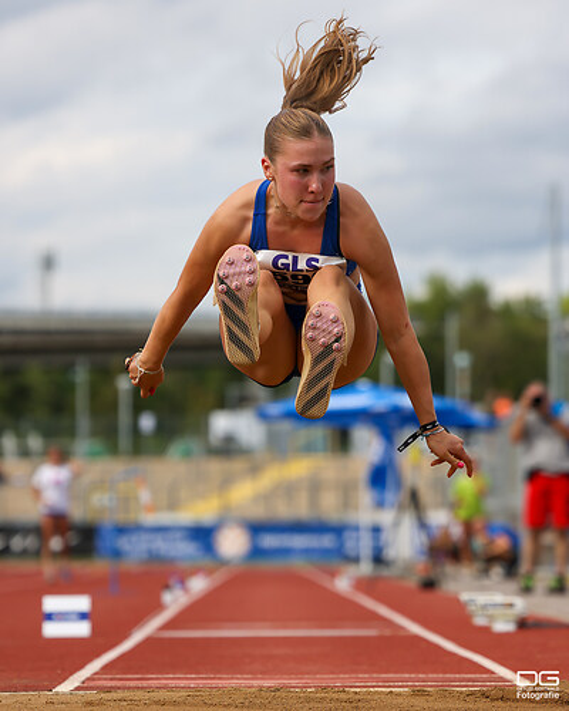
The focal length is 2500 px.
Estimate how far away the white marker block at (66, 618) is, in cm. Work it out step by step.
Opposite edges: (42, 616), (91, 616)
Real span: about 30.5 cm
Span in the image = 91 - 42 = 49 px
Distance = focal length * real span / span in the image = 2500 * 30.5 / 49 = 1556.1 cm
